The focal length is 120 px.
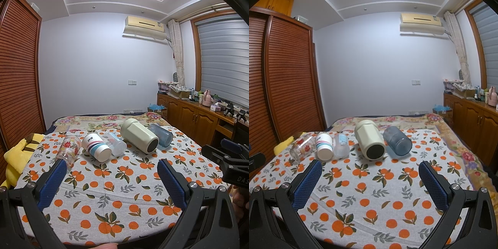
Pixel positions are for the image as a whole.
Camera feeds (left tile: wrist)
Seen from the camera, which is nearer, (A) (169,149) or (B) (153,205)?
(B) (153,205)

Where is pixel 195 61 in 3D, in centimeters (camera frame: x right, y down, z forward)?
(132.6, -113.7, 161.8)

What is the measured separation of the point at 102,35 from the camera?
173.1 cm

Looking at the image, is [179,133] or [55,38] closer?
[179,133]

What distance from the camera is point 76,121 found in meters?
1.31

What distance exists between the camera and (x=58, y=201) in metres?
0.19

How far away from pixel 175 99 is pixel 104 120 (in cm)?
129.5

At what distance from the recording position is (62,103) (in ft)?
6.68

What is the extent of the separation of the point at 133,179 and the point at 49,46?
8.149ft

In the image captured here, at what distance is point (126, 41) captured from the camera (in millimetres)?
1889

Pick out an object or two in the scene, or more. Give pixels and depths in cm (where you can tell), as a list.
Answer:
- yellow plush (17, 155): 37.7 cm
- clear plastic cup (115, 143)

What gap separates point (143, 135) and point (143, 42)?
235.6 cm

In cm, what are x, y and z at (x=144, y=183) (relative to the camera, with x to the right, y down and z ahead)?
(5.5, 15.1, 27.6)

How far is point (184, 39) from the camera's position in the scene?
1.69 meters

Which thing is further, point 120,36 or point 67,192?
point 120,36

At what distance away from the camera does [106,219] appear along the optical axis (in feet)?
0.57

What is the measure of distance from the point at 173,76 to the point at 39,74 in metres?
2.81

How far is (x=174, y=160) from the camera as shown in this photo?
0.36 m
